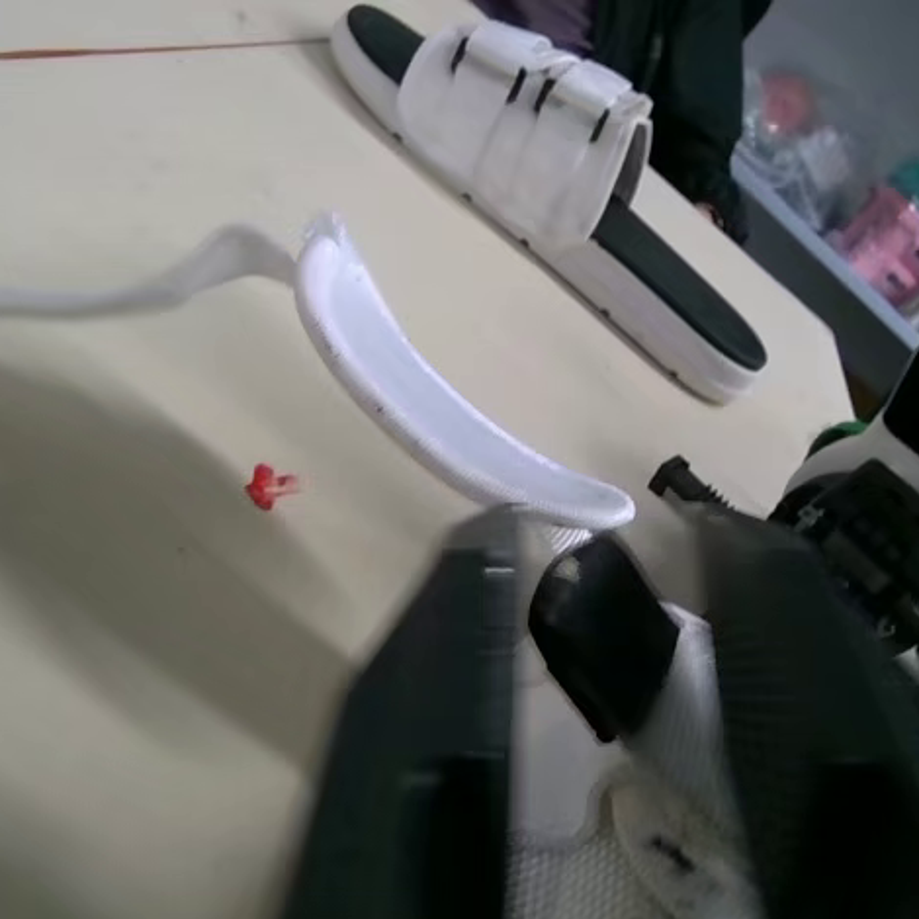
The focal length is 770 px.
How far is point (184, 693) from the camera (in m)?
0.137
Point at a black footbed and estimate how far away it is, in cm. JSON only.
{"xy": [390, 43], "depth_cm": 36.1}
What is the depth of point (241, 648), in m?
0.149
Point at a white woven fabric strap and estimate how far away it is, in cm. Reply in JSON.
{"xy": [532, 128], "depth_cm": 34.1}
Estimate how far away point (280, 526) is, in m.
0.174
